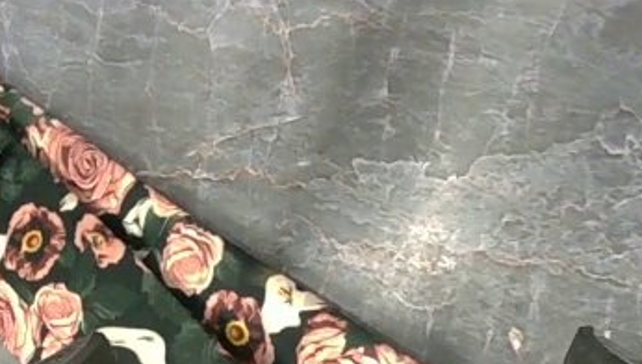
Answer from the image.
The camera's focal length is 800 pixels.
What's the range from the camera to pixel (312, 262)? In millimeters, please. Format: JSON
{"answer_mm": 208}
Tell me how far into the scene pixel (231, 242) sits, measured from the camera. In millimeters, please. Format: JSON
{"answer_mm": 219}
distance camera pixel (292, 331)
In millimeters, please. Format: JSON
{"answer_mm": 201}
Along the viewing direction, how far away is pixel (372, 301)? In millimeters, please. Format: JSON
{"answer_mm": 199}
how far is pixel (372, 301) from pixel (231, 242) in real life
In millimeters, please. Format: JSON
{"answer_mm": 44}
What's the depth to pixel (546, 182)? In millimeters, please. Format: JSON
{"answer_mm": 185}
